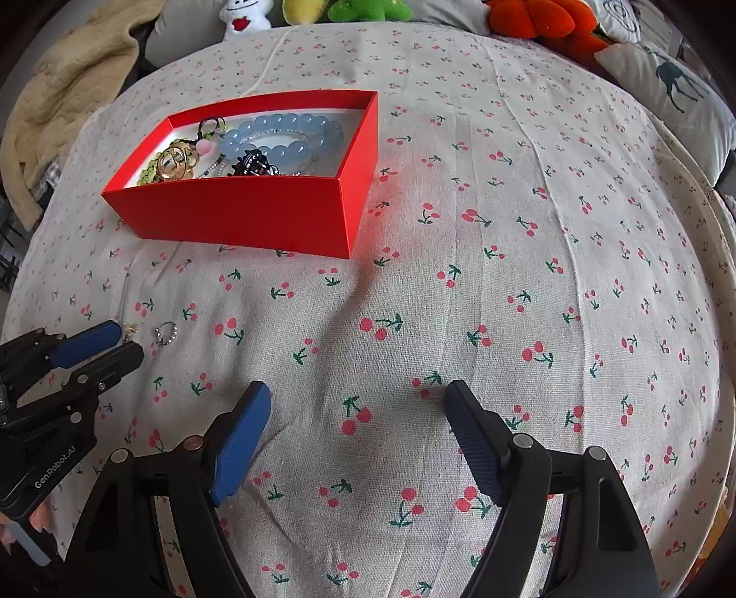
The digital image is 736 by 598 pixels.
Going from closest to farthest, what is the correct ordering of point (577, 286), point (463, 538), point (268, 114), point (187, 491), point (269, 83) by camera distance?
point (187, 491) < point (463, 538) < point (577, 286) < point (268, 114) < point (269, 83)

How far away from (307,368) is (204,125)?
199mm

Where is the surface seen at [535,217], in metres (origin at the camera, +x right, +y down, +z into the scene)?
(0.112, -0.060, 0.149)

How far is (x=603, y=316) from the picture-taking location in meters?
0.12

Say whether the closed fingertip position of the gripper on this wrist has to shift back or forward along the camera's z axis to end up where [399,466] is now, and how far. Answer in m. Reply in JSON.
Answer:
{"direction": "back", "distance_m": 0.027}

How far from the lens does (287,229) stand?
0.441 ft

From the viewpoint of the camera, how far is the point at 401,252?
14.3 cm

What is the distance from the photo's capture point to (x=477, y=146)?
17.7 cm

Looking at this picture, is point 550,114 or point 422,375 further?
point 550,114

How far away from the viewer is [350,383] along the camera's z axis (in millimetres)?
120

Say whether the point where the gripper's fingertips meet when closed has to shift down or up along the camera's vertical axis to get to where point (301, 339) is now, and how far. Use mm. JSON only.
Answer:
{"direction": "up", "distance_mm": 23}

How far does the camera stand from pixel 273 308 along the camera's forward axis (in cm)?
13.8

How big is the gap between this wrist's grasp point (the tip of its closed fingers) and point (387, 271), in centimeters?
5.8

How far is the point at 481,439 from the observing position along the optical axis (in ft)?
0.25

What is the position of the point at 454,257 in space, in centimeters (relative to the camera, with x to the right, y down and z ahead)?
(4.8, -2.8, 13.9)

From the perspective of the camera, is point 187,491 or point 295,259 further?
point 295,259

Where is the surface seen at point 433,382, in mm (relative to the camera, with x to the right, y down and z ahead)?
(31, 31, 117)

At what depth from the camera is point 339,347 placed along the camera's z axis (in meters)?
0.13

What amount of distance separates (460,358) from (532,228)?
0.322 ft

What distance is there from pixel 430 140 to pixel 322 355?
6.90 inches

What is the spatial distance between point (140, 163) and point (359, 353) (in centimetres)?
21.5

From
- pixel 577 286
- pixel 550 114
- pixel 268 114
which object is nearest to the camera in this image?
pixel 577 286

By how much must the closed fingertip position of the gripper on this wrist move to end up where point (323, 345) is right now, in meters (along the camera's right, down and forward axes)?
(-0.018, -0.021, 0.001)

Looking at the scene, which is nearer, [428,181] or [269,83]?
[428,181]

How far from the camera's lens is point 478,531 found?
8.4 centimetres

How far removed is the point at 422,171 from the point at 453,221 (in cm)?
4.7

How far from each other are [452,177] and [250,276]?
0.14 m
